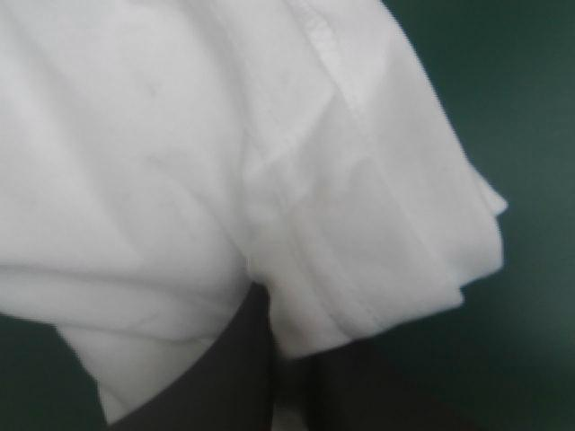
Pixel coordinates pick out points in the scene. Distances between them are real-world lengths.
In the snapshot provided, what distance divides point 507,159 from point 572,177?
16 mm

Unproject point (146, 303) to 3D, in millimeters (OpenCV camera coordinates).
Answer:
(-41, 32, 132)

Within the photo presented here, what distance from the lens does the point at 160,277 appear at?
0.129 m

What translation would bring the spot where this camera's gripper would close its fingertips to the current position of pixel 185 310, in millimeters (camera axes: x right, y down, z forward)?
(-31, 2, 9)

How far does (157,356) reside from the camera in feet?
0.442

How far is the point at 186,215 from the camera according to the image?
0.420 ft

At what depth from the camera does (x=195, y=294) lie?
130 mm

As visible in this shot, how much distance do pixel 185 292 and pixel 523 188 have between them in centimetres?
9.9

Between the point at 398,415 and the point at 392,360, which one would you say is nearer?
the point at 398,415

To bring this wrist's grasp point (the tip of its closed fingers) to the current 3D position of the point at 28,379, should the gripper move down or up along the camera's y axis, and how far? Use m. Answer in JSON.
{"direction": "down", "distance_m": 0.036}

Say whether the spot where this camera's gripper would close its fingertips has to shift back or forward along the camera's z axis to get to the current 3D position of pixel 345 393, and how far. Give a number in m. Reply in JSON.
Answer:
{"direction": "back", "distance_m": 0.053}

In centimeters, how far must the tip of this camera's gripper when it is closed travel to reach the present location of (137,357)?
5.1

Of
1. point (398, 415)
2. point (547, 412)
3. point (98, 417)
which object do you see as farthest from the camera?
point (98, 417)

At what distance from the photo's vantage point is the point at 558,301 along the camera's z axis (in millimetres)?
116

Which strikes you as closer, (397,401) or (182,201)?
(397,401)

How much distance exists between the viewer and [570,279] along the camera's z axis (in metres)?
0.115

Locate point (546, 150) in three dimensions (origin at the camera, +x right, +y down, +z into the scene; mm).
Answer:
(70, -12, 120)

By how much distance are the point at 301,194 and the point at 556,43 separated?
3.20 inches

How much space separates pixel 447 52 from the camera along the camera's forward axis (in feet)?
0.428

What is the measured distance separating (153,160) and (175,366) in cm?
6.3

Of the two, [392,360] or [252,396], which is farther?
[392,360]

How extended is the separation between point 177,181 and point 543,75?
105 mm

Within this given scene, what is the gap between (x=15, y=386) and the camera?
0.548 feet

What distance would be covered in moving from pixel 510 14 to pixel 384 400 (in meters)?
0.112

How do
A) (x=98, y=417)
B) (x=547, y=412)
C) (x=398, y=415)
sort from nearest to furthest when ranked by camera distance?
(x=398, y=415), (x=547, y=412), (x=98, y=417)

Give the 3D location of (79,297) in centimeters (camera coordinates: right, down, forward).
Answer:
(-6.3, 3.1, 13.5)

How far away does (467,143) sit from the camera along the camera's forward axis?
0.414 ft
